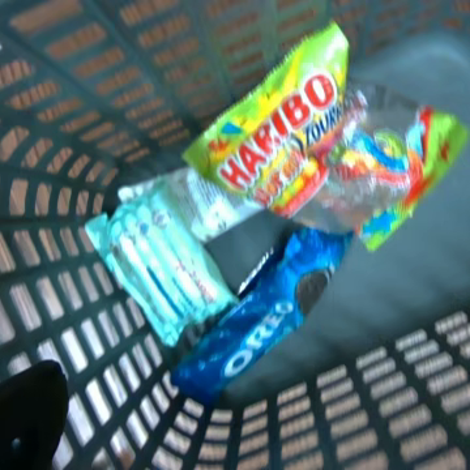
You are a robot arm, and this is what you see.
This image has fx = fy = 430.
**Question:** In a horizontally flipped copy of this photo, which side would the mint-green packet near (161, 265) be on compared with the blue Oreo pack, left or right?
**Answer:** right

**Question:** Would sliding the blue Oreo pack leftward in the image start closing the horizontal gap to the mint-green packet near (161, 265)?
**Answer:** yes

